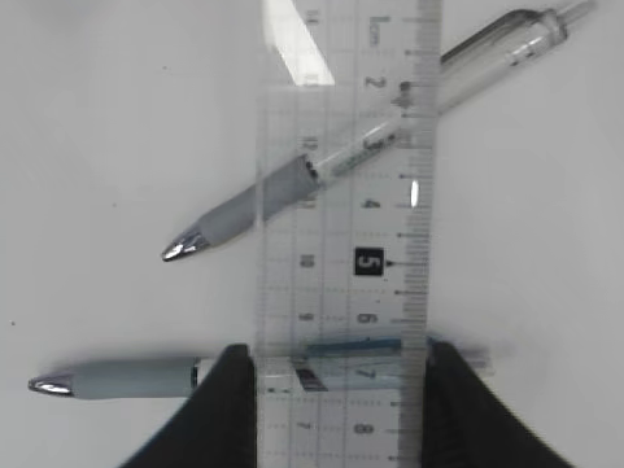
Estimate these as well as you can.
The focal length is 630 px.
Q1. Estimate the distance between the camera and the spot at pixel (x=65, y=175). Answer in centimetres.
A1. 20.9

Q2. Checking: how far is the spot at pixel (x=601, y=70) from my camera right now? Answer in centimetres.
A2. 19.1

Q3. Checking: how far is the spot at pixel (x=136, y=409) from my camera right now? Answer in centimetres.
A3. 22.0

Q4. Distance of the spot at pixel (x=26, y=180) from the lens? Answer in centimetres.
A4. 21.1

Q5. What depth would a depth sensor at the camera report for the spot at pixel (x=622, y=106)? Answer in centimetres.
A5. 19.2

